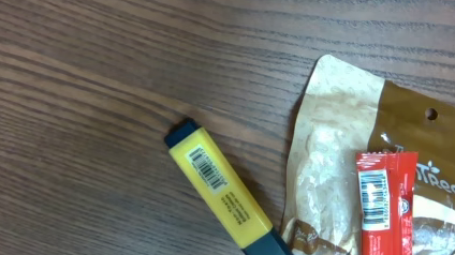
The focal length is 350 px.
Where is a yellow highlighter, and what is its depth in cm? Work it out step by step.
Location: (195, 152)
Edge pixels: (216, 215), (249, 192)
Span in pixels = sqrt((249 - 216)^2 + (215 - 192)^2) = 40 px
True span ≈ 2.5 cm
Depth = focal length * true span / span in pixels = 350 * 2.5 / 40 = 21.9 cm
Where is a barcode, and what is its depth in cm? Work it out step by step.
Location: (373, 189)
Edge pixels: (372, 170), (377, 229)
Span in pixels = sqrt((377 - 372)^2 + (229 - 170)^2) = 59 px
True span ≈ 3.2 cm
Depth = focal length * true span / span in pixels = 350 * 3.2 / 59 = 19.0 cm
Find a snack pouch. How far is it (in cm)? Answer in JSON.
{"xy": [362, 115], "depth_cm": 20.5}
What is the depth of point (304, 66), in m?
0.214
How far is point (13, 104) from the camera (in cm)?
21.3
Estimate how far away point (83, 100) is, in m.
0.214
